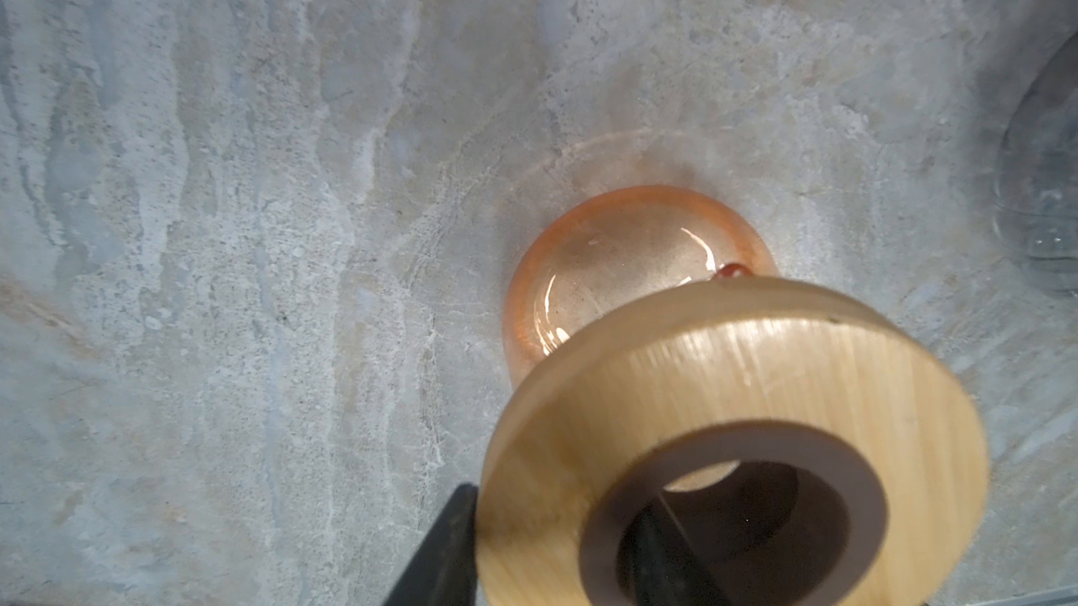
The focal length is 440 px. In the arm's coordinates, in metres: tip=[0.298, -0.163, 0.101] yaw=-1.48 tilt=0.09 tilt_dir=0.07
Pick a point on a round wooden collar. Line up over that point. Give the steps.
Round wooden collar: at (755, 371)
Where the gripper would land: (555, 509)
Gap right in the image ≈ 0.033 m
Gap up in the image ≈ 0.039 m
Image right, in the arm's axes = (cos(yaw), sin(yaw)) = (cos(-1.48), sin(-1.48)) = (0.091, -0.996)
Image up, in the arm's axes = (-sin(yaw), cos(yaw)) = (0.996, 0.091)
Move = gap right × image right + gap up × image up = 0.033 × (0.091, -0.996) + 0.039 × (0.996, 0.091) = (0.042, -0.029) m
New position = tip + move = (0.298, -0.163) + (0.042, -0.029) = (0.340, -0.192) m
Length of the move = √(0.042² + (-0.029)²) = 0.051 m
Lined up before moving (within 0.02 m)? 0.051 ≥ 0.02, so no
